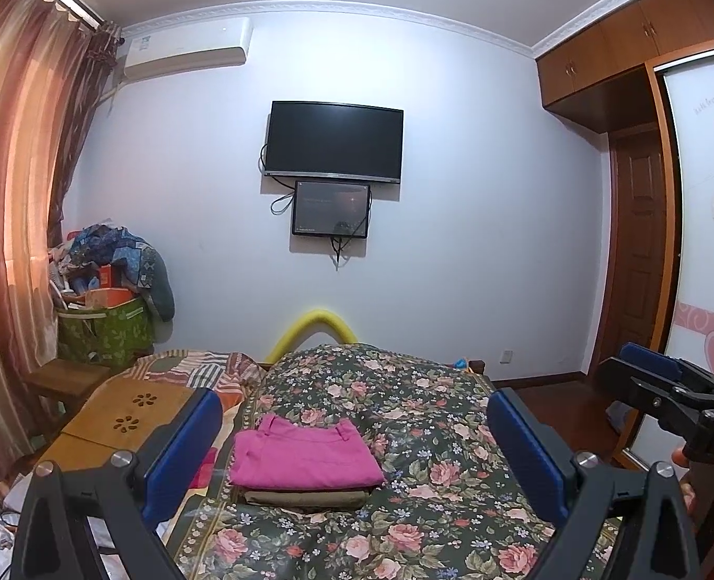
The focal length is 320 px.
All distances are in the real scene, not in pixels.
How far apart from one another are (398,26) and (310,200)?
1356mm

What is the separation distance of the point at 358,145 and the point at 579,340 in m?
2.190

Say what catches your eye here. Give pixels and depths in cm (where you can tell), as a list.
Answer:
- low wooden stool (64,378)
- black wall television (335,140): 157.4 cm
- folded olive-brown garment (307,497): 42.9 cm
- yellow foam arch (312,319): 176.2 cm
- smaller dark screen (331,208): 163.1 cm

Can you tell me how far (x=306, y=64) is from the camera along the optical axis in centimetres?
154.1

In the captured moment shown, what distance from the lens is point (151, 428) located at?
0.632 m

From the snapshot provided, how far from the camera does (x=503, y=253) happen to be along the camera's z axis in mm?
1885

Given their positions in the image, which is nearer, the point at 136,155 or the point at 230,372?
the point at 230,372

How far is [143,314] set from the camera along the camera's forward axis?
1.485m

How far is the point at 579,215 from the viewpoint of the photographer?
1929 mm

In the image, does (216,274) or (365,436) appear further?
(216,274)

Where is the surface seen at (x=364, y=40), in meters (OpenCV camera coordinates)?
(0.050, -1.553, 1.552)

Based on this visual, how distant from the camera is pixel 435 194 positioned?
5.801 feet

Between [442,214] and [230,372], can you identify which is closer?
[230,372]

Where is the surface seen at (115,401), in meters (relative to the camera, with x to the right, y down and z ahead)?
(-0.697, 0.314, 0.692)

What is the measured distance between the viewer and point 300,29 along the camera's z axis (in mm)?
1487

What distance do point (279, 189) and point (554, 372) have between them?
2.345 metres

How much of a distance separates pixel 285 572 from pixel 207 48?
2178mm

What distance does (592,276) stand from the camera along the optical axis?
2028 millimetres
